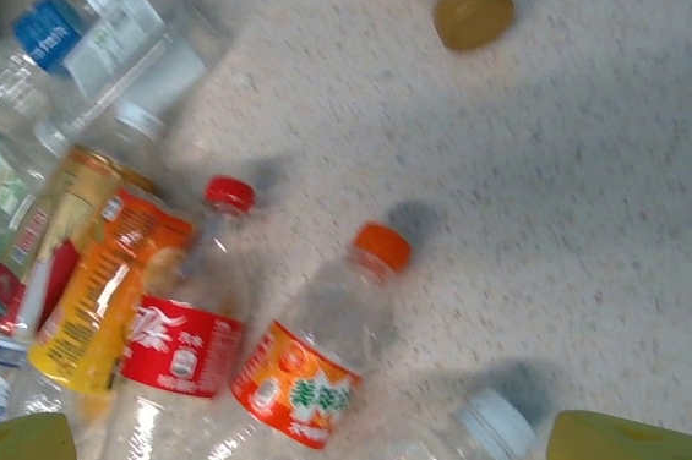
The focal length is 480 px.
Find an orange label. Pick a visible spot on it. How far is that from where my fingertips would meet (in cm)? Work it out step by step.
Where the fingertips would meet: pixel (308, 436), depth ≈ 9.3 cm
Orange label: pixel (137, 246), depth ≈ 28.8 cm
Ahead = object depth − fingertip depth = 28.8 − 9.3 = 19.5 cm
Right of the fingertips ≈ -10.0 cm
Down from the fingertips ≈ -4.2 cm
Straight-line distance = √(ahead² + right² + down²) = √(19.5² + (-10.0)² + (-4.2)²) = 22.3 cm
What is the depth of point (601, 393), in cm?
21.2
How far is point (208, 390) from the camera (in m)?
0.261
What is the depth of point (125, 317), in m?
0.293
